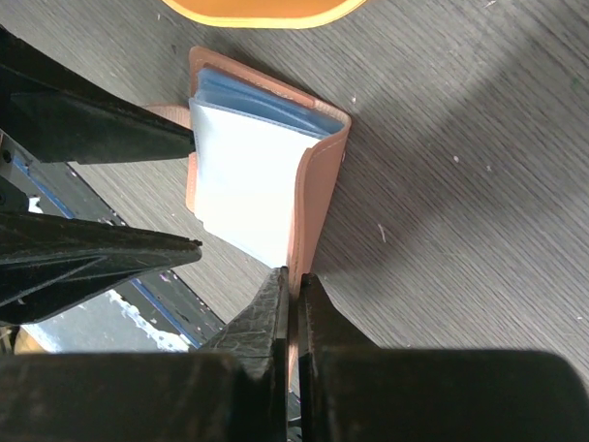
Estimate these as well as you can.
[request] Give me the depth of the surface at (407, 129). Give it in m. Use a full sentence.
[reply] The camera is separated from the surface at (407, 129) by 0.157 m.
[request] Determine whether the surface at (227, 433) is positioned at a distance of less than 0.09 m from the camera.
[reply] Yes.
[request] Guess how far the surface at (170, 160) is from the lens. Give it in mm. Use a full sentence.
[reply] Seen from the camera, the surface at (170, 160) lies at a depth of 250 mm.
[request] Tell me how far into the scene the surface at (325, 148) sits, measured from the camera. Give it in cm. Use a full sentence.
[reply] The surface at (325, 148) lies at roughly 14.6 cm from the camera.
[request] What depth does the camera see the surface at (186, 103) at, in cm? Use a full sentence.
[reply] The surface at (186, 103) has a depth from the camera of 21.7 cm.
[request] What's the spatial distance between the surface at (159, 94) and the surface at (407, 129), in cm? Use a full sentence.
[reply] A straight line from the surface at (159, 94) to the surface at (407, 129) would be 13.6 cm long.
